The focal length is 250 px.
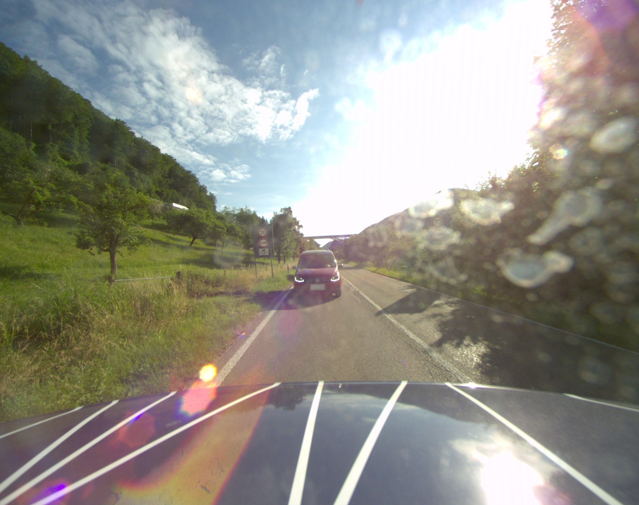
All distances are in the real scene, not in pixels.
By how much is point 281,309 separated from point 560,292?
911cm

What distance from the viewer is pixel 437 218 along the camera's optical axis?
12.4 meters

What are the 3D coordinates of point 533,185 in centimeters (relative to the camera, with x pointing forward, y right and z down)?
(698, 608, -189)

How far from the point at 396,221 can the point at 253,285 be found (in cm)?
4159

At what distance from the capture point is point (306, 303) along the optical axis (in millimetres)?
8557

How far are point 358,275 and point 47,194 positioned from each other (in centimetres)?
2676

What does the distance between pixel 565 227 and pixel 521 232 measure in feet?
4.95

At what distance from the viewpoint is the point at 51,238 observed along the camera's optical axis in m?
19.5

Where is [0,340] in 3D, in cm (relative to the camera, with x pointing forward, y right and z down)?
(376, -486, 135)

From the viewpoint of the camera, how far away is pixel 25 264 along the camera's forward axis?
484 inches

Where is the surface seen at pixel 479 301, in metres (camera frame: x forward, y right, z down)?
(7.37, 4.84, 1.48)

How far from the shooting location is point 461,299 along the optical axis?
26.6 feet

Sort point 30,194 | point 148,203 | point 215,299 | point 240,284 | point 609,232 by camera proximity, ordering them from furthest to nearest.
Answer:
point 30,194, point 148,203, point 240,284, point 215,299, point 609,232

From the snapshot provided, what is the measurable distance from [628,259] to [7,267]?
22444 millimetres

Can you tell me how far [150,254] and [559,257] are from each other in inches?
1117

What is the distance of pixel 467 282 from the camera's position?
1131 centimetres

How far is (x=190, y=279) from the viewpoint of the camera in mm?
10874

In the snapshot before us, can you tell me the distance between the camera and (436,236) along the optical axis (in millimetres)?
12120

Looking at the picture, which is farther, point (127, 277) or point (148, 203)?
point (127, 277)

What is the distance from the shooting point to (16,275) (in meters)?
11.3

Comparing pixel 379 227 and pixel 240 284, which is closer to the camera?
pixel 240 284

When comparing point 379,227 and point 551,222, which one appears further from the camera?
point 379,227

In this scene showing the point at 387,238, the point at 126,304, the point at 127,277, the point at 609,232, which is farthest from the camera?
the point at 387,238
